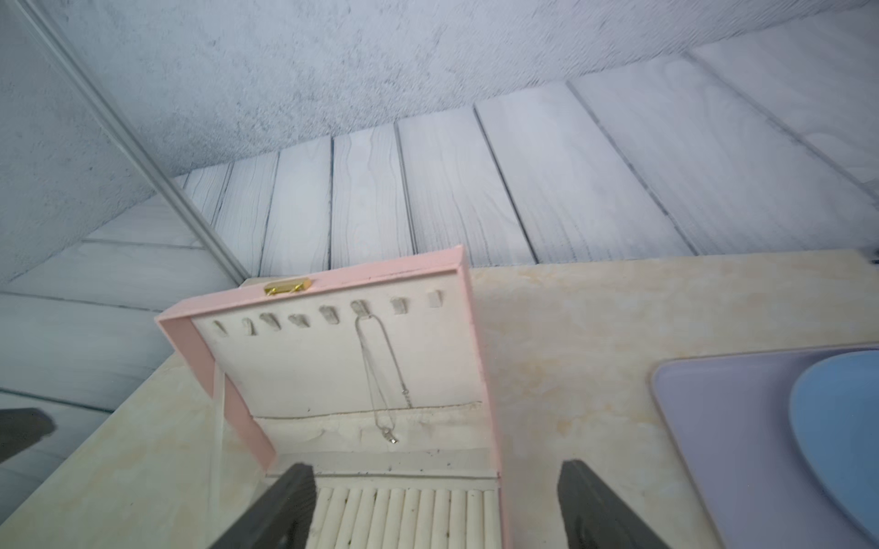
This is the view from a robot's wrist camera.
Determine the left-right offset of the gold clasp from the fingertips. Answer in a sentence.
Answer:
I need to move sideways to line up with the gold clasp, and the move is 10.4cm to the left.
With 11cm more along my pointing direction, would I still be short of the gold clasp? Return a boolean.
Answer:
True
